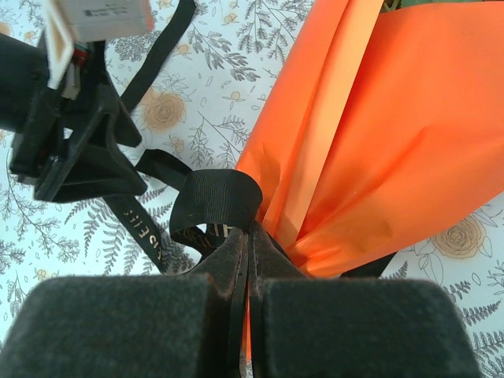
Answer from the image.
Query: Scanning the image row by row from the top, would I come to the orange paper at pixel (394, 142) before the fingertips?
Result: Yes.
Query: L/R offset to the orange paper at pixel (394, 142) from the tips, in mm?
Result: About 103 mm right.
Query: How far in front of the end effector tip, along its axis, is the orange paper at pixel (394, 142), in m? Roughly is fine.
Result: Looks like 0.09 m.
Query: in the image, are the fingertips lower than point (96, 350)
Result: No.
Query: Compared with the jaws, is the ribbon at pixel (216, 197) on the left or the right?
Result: That's left.
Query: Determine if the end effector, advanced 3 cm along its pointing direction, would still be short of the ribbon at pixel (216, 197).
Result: no
